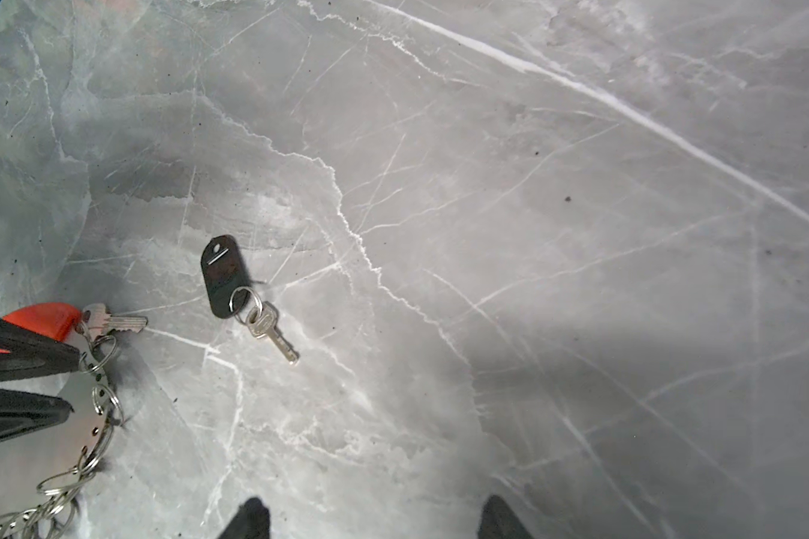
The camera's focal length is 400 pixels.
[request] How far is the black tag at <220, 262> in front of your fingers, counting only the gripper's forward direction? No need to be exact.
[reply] Still 13 centimetres.
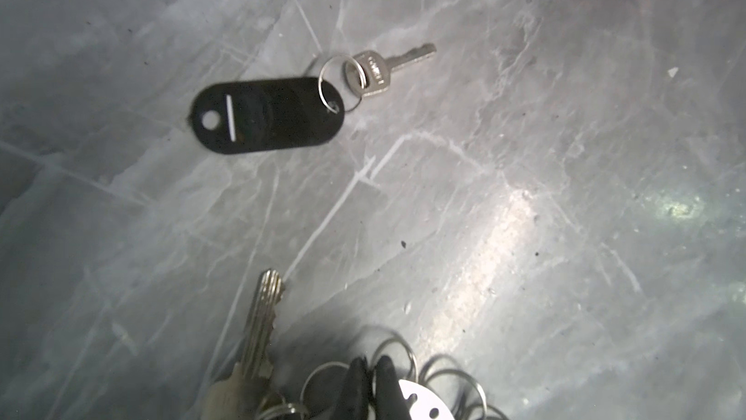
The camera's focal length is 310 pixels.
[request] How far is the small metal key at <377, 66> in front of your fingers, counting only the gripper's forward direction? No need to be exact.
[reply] Still 6 centimetres.
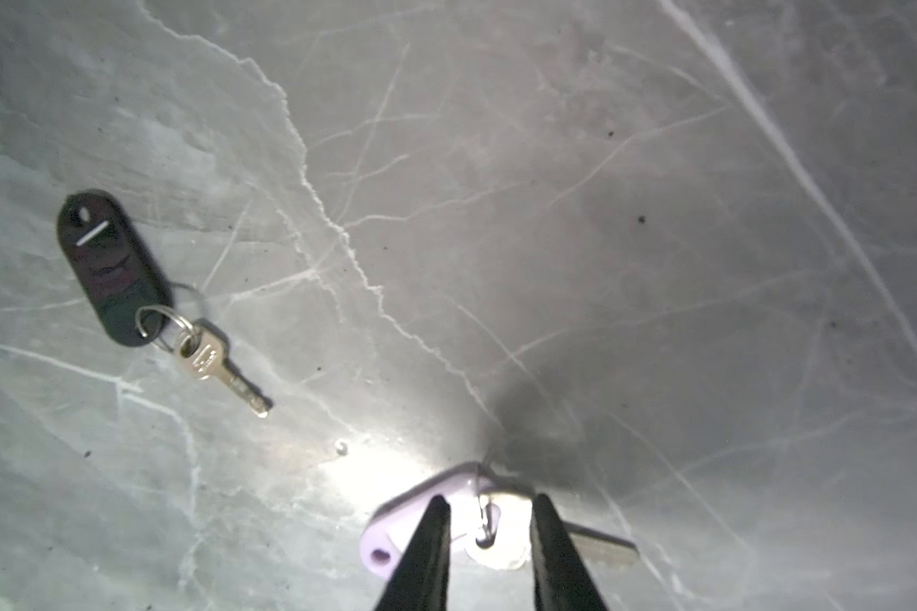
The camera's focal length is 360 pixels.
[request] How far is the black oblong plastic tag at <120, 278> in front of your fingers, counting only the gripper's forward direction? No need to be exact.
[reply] Still 4 centimetres.
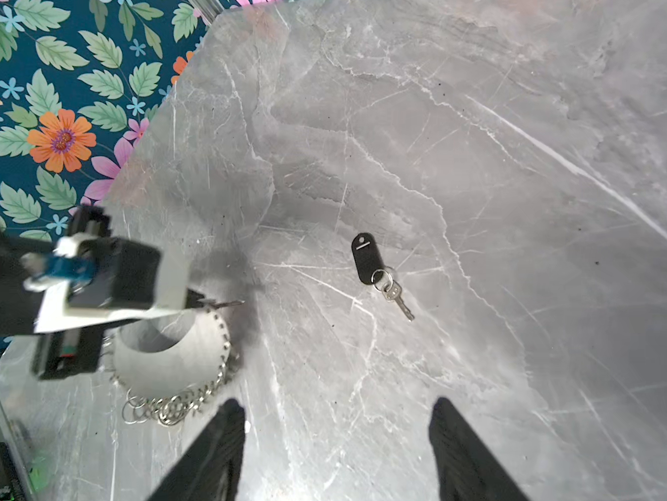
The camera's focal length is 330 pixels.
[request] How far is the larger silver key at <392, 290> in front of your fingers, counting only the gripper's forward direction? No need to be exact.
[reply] Still 16 centimetres.
